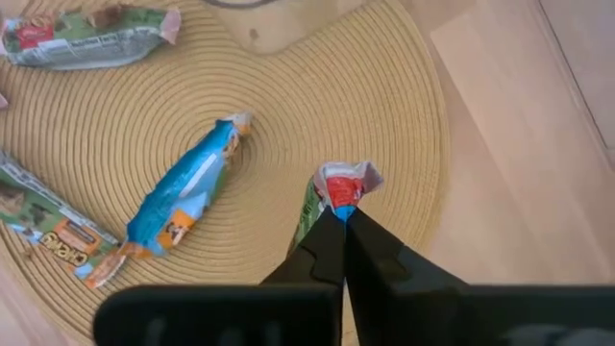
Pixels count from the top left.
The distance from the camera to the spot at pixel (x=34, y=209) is 0.216 m.
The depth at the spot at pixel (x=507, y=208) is 0.251 m.
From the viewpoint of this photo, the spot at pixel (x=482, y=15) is 0.243 m away.
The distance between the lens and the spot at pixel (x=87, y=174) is 0.234 m.
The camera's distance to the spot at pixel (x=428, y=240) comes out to 0.248 m.
